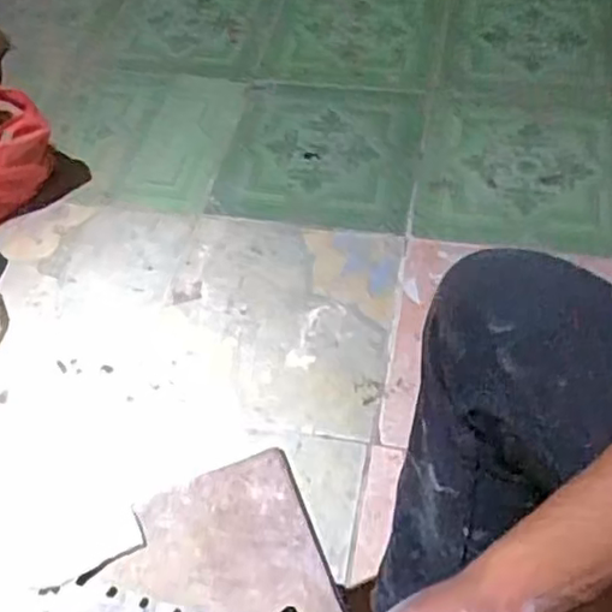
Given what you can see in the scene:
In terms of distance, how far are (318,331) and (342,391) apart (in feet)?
0.374

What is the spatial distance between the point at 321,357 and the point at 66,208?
59.7cm

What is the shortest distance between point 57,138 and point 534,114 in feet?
3.293

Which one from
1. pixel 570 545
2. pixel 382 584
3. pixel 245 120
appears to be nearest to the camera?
pixel 570 545

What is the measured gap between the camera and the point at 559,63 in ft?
5.144

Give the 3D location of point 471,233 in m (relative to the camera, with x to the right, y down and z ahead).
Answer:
(0.295, -0.129, 1.333)

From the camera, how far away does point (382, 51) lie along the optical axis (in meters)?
1.608

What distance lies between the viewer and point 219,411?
117.7 cm

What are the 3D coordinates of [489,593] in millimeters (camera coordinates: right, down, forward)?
(99, 153, 419)

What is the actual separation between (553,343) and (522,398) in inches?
1.68

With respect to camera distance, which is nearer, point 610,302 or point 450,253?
point 610,302

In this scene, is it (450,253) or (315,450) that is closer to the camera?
(315,450)

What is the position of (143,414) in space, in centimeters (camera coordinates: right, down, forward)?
(-25.5, 16.8, 118.9)

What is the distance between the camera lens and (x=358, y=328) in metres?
1.249

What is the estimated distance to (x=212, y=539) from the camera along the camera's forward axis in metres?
0.669

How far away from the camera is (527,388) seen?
0.505 meters

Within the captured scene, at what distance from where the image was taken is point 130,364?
123.4cm

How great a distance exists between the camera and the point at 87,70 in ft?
5.330

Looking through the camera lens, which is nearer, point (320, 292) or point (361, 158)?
point (320, 292)

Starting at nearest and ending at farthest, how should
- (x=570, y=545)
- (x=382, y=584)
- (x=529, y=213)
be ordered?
(x=570, y=545), (x=382, y=584), (x=529, y=213)

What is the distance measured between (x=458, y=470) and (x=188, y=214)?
3.067ft

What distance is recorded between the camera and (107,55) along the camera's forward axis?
1663 mm

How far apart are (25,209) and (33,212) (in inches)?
1.56
